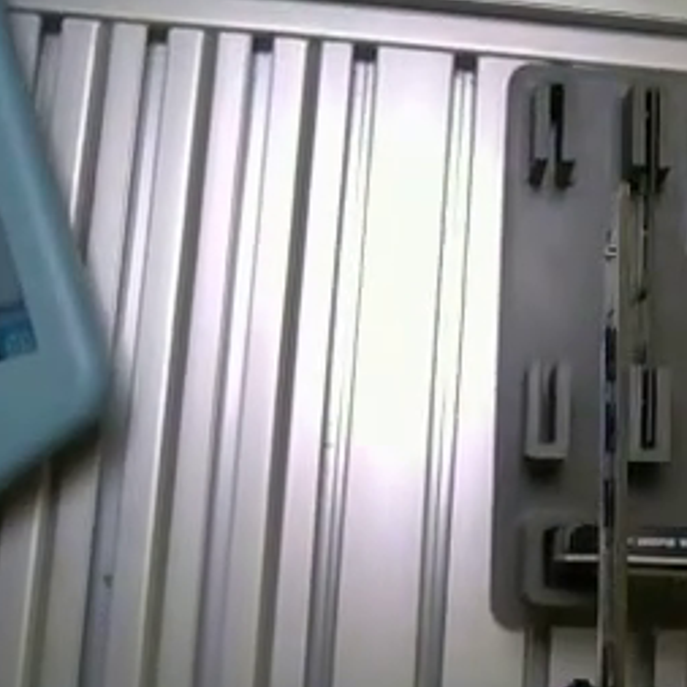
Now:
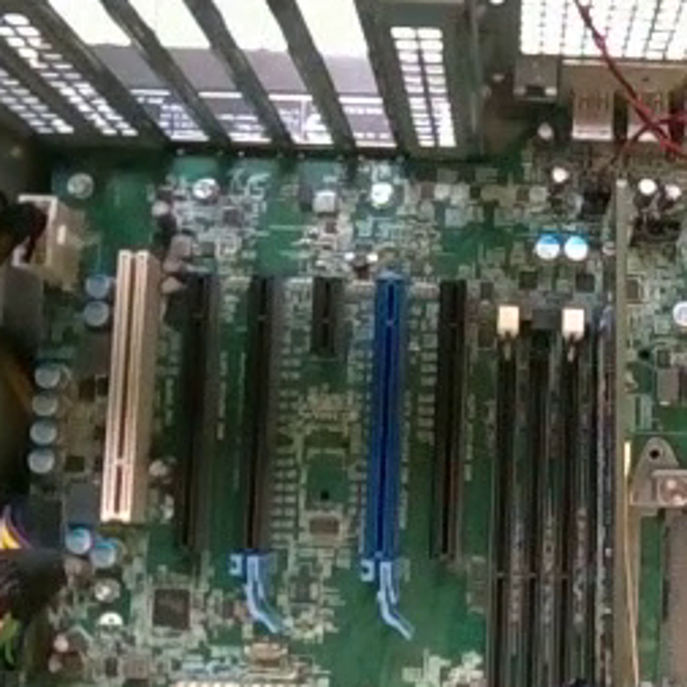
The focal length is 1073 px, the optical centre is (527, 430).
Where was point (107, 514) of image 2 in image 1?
out of view
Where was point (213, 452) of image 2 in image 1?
out of view
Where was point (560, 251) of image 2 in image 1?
out of view
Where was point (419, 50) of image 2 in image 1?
out of view
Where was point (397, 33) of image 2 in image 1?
out of view
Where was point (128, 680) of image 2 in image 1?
out of view
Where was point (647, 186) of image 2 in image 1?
out of view
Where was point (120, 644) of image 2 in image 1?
out of view
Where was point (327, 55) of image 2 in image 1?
out of view
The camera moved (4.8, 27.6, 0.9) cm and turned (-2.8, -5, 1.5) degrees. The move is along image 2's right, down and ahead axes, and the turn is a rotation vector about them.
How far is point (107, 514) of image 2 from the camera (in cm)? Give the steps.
Same point in image 1: out of view, so can't triangulate
Depth by eye ≈ 32.8 cm
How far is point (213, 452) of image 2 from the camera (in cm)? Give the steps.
Same point in image 1: out of view, so can't triangulate
Depth by eye ≈ 34.4 cm
